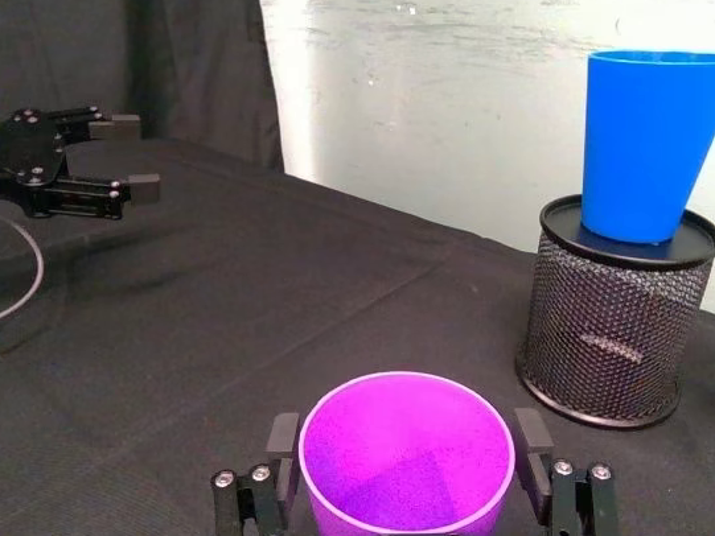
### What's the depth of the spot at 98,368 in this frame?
0.316 m

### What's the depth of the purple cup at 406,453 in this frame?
0.169 m

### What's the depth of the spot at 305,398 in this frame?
0.290 m

